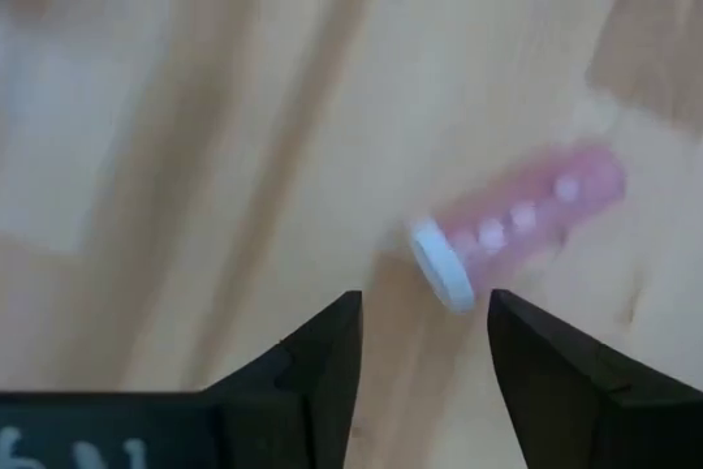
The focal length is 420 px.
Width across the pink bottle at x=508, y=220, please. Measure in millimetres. 27
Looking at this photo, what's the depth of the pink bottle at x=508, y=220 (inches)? 5.5
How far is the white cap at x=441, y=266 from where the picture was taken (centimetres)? 12.3
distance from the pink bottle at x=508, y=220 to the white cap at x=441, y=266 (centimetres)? 3.2
